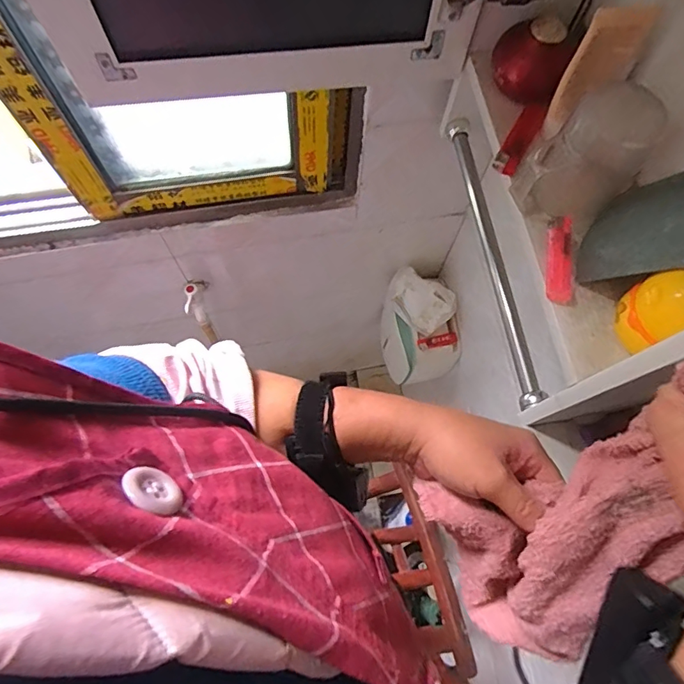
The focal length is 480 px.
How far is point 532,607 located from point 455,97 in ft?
1.74

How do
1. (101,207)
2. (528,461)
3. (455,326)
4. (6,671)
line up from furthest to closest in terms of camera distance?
(455,326), (101,207), (528,461), (6,671)

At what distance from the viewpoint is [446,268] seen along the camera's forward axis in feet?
3.44

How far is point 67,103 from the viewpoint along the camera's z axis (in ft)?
1.84

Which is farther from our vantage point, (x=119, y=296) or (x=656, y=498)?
(x=119, y=296)

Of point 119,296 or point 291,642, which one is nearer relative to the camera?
point 291,642

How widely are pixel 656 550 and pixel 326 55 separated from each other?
1.659 ft

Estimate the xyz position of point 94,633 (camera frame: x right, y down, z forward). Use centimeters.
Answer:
(-6.8, 8.0, 13.3)

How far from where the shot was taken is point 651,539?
275 mm

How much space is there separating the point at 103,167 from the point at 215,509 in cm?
62.7

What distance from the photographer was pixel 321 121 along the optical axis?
650 millimetres

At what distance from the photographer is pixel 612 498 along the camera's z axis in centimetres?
29.1

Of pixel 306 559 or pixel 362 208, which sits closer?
pixel 306 559

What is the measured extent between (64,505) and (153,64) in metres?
0.47

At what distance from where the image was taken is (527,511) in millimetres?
321

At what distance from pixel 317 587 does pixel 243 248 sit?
0.73m

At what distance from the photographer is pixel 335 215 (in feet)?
2.68

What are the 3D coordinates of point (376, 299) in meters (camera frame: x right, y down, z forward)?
(0.084, -0.103, 1.164)

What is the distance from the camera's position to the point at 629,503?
0.29 meters

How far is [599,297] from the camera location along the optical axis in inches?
16.36

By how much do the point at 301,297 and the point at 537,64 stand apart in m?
0.70

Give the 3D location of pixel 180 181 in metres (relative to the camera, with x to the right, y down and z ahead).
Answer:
(-0.241, -0.239, 0.720)

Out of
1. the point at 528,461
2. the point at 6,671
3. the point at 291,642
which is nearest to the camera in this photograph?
the point at 6,671
